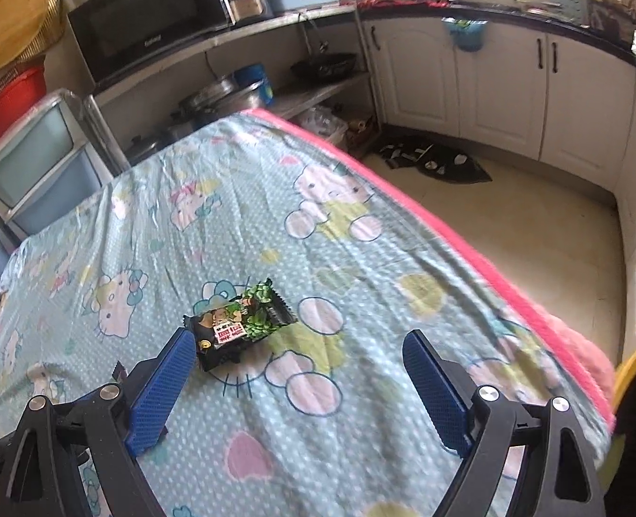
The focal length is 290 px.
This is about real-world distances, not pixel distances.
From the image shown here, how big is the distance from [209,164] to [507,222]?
3.374 feet

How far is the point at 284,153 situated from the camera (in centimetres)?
36.4

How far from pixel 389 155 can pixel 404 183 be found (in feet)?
0.744

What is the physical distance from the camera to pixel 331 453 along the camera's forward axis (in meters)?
0.134

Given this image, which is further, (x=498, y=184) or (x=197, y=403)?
(x=498, y=184)

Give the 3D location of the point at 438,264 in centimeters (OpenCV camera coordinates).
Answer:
(8.9, 0.5, 19.9)

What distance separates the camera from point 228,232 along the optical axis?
274mm

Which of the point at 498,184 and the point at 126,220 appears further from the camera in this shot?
the point at 498,184

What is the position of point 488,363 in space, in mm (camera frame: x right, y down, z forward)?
(105, 64, 145)

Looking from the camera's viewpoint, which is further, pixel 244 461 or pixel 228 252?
pixel 228 252

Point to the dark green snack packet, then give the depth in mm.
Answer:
[238, 326], 190 mm

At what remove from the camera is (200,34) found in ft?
1.760

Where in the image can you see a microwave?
(152,28)

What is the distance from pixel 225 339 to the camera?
0.182m

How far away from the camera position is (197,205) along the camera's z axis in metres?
0.327

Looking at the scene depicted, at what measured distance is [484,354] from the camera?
0.489 feet

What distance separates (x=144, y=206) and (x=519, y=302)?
47.6 cm

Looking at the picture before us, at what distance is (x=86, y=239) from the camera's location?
0.377 meters

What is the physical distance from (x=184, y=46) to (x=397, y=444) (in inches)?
36.00
